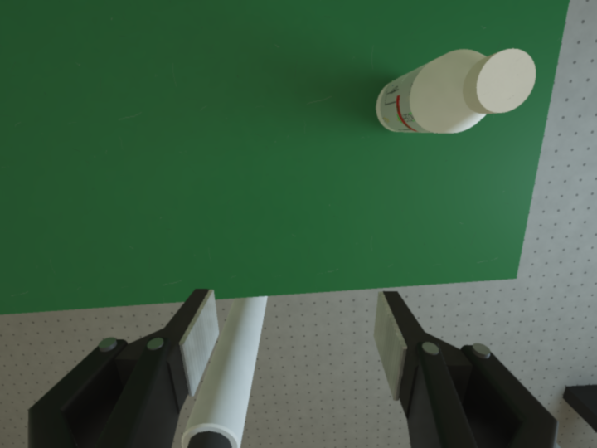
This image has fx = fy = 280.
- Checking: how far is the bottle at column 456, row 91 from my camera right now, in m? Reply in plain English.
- Looks like 0.166 meters.
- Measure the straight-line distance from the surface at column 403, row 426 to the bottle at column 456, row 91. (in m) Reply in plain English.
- I get 1.832 meters.
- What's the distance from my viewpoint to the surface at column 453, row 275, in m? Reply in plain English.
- 0.358 meters from the camera.
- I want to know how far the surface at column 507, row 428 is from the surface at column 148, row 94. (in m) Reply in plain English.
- Straight line: 0.354 meters.
